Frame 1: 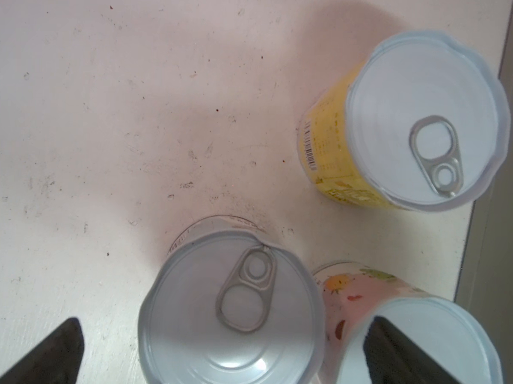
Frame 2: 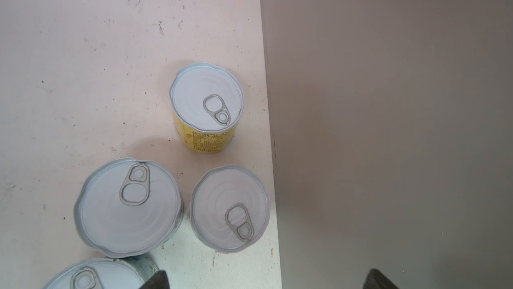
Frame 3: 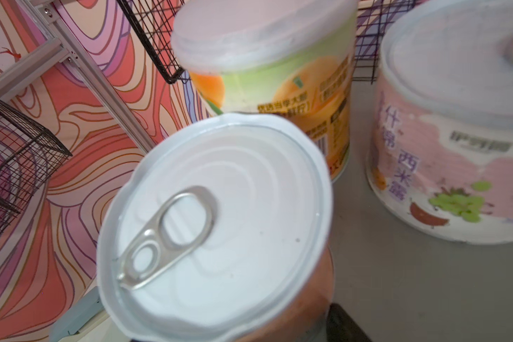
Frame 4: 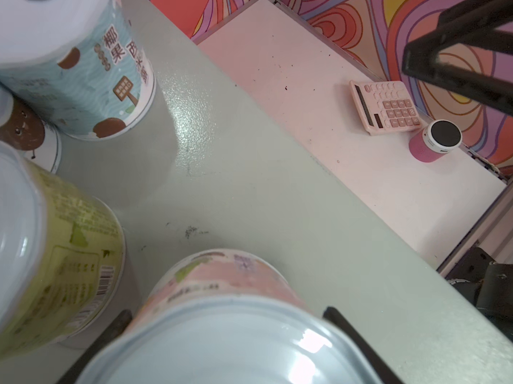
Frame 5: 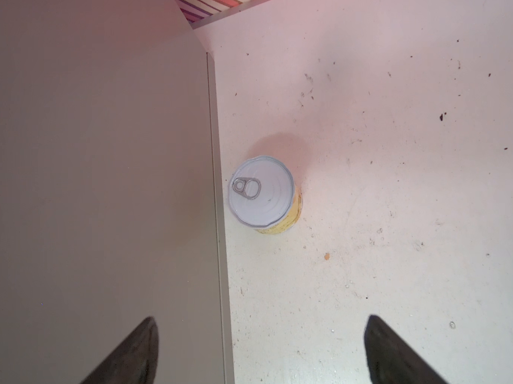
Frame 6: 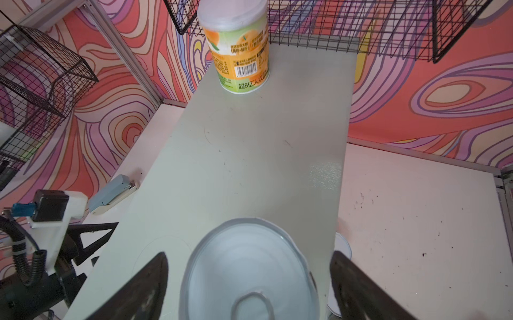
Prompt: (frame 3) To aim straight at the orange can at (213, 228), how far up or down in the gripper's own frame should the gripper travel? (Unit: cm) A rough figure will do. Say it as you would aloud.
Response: four centimetres up

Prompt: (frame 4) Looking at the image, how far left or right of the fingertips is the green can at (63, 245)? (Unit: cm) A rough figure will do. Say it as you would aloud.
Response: six centimetres to the left

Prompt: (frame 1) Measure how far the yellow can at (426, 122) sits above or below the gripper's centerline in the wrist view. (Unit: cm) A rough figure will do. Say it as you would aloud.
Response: five centimetres up

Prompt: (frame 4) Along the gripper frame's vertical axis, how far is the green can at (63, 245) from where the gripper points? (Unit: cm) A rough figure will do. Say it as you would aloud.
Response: three centimetres up

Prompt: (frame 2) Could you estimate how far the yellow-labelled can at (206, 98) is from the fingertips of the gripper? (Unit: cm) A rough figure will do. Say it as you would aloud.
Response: eighteen centimetres

